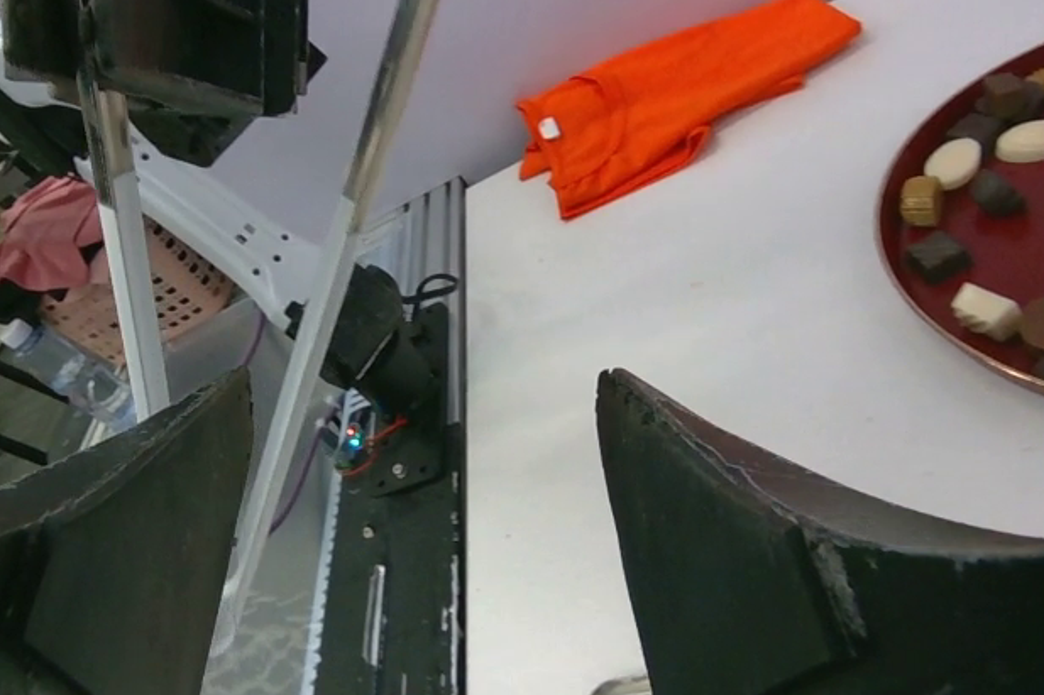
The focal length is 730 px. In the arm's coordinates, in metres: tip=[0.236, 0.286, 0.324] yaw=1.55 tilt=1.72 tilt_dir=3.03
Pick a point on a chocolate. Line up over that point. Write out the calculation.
Chocolate: at (997, 191)
Spot straight below the gripper: below the image
Offset right in the image ~ 0.222 m
Offset up in the image ~ 0.265 m
Image right, in the arm's axes = (cos(yaw), sin(yaw)) = (cos(1.55), sin(1.55)) = (0.021, 1.000)
Image up, in the arm's axes = (-sin(yaw), cos(yaw)) = (-1.000, 0.021)
Move = offset right * image right + offset up * image up = 0.222 * (0.021, 1.000) + 0.265 * (-1.000, 0.021) = (-0.260, 0.228) m
New position = tip + move = (0.236, 0.286) + (-0.260, 0.228) = (-0.024, 0.514) m
Distance to move = sqrt((-0.260)**2 + 0.228**2) = 0.346 m
Lined up to begin with (within 0.02 m)? 0.346 >= 0.02, so no
